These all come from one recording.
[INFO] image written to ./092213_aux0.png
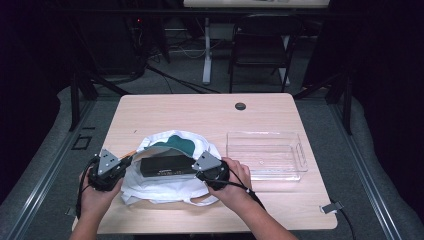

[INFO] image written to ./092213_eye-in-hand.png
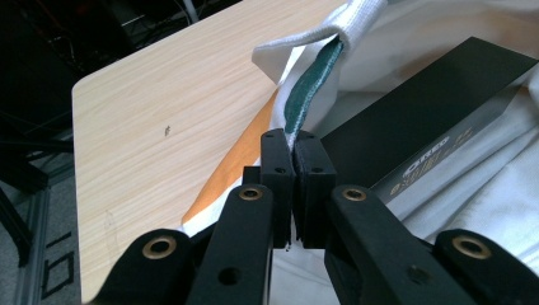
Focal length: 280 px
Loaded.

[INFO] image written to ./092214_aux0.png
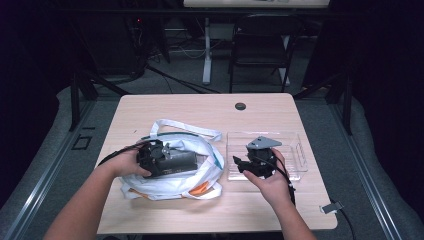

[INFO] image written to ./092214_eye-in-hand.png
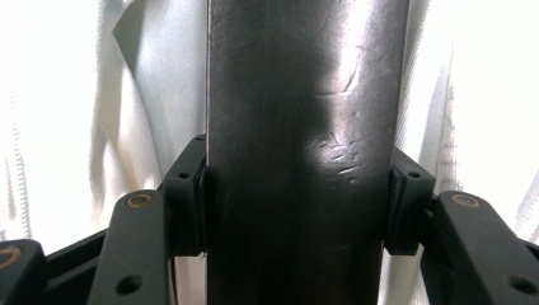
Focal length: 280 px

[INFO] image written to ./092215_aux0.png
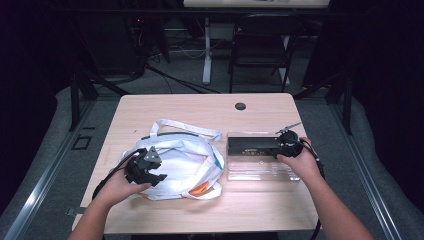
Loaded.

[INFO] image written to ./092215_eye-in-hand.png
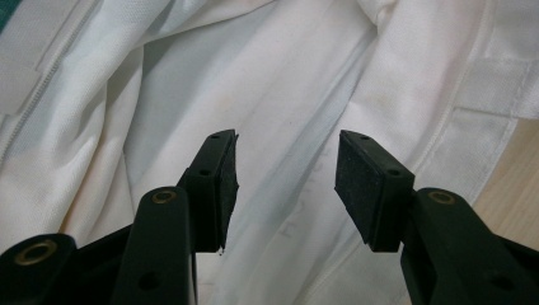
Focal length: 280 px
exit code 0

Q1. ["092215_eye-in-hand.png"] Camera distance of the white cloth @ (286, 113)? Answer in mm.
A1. 178

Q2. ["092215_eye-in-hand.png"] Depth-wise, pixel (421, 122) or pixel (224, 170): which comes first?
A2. pixel (224, 170)

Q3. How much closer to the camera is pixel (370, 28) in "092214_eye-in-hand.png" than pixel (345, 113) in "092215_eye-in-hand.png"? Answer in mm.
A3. 92

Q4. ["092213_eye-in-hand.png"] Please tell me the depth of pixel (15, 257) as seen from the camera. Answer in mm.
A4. 1021

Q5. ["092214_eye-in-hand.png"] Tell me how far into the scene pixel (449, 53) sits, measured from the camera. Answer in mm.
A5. 98

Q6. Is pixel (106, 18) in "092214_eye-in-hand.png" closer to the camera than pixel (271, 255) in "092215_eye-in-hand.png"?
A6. yes

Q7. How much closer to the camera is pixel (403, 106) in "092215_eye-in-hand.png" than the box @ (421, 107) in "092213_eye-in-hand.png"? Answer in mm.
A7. 38

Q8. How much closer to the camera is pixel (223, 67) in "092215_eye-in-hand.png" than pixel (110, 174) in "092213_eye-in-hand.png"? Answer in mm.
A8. 101

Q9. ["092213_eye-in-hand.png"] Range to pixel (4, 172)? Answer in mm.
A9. 1090

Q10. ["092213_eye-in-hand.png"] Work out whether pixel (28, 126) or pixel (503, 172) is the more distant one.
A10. pixel (28, 126)

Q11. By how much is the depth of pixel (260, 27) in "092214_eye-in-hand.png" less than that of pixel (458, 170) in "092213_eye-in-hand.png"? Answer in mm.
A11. 140

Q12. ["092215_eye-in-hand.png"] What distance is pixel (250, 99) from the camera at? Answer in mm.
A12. 183

